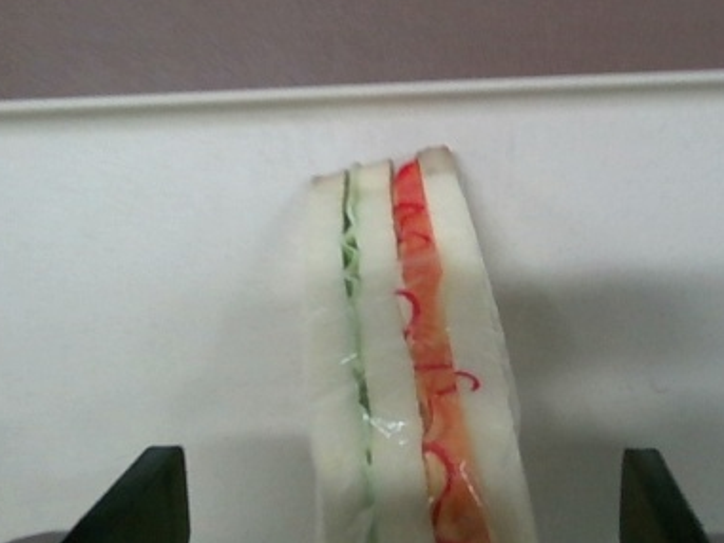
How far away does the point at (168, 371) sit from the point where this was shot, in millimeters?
256 mm.
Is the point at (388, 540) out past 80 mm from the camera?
Yes.
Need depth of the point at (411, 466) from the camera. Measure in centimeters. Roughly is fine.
17 cm.
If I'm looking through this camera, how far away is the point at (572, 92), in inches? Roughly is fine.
9 in.
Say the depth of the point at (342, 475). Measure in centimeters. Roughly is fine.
17 cm.
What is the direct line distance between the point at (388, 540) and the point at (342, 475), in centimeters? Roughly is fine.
2 cm.
